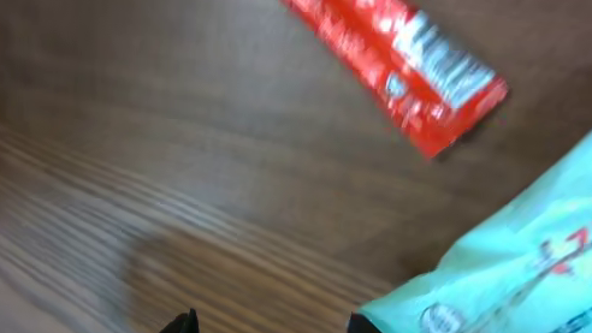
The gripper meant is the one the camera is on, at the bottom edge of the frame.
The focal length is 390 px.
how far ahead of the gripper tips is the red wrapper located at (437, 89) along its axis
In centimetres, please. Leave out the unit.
6.4
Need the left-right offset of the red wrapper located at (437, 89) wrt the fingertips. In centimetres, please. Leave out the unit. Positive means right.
+5.7
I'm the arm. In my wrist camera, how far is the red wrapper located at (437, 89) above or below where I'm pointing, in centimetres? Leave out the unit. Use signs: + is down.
-4.7
